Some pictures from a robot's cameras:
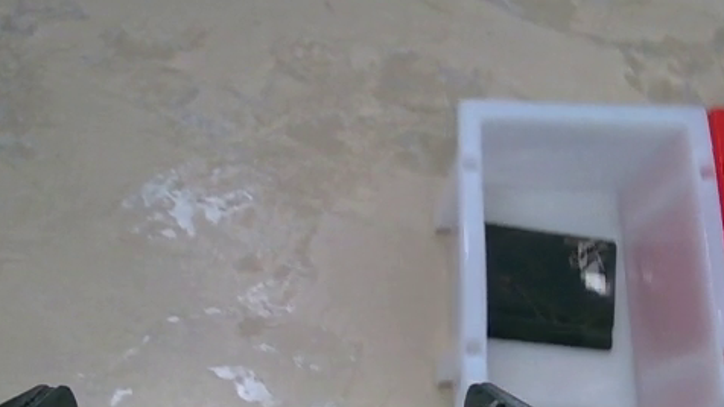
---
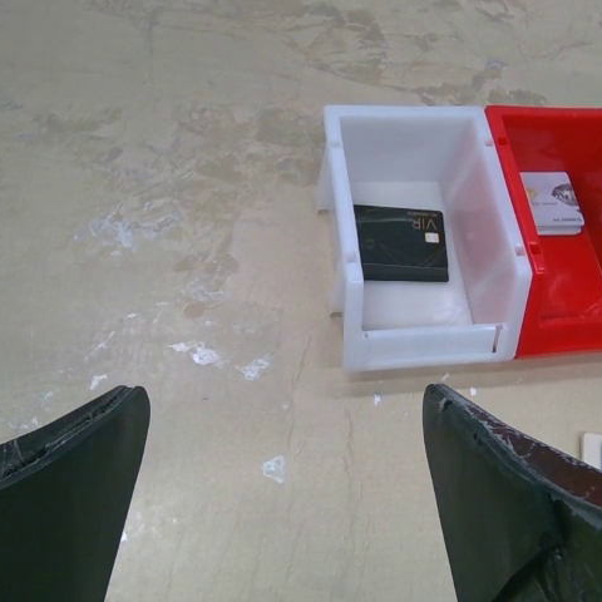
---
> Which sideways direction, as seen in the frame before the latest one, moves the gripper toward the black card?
right
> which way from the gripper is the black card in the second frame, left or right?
right
